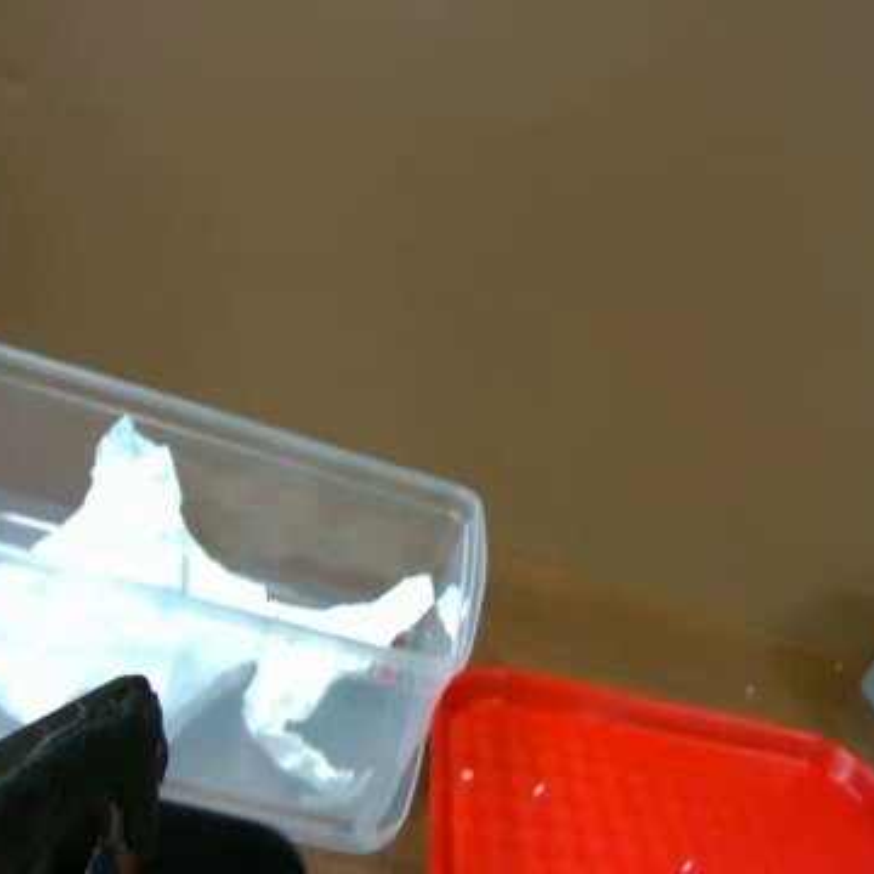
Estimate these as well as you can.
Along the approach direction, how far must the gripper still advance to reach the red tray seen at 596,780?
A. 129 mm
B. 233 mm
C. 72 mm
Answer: B
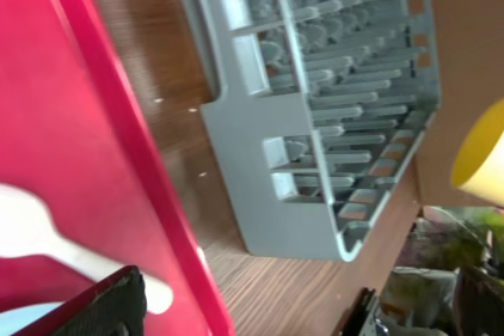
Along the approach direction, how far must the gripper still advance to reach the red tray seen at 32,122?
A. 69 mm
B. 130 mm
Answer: B
